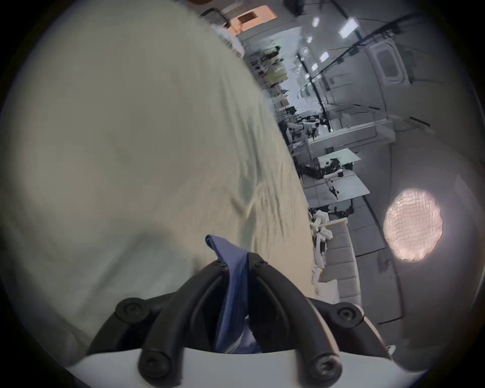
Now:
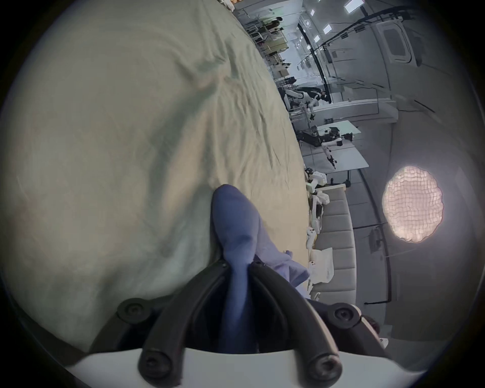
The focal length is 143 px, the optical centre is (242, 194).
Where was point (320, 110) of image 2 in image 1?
[321, 140]
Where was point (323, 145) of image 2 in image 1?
[325, 178]
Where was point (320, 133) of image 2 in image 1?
[322, 166]
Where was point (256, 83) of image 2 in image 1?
[270, 160]
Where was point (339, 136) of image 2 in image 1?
[340, 166]
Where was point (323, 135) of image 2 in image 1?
[325, 167]
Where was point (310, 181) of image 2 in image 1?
[313, 220]
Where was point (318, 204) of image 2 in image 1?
[322, 241]
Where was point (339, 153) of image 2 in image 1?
[341, 183]
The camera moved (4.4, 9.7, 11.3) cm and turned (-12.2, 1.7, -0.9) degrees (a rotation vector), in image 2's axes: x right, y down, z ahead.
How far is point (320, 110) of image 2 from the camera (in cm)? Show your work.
Match in image 1: (321, 140)
Lens distortion: too large to triangulate
Depth by eye ~ 442.2 cm
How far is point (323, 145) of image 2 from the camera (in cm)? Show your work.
Match in image 1: (325, 178)
Lens distortion: too large to triangulate
Depth by eye ~ 238.9 cm
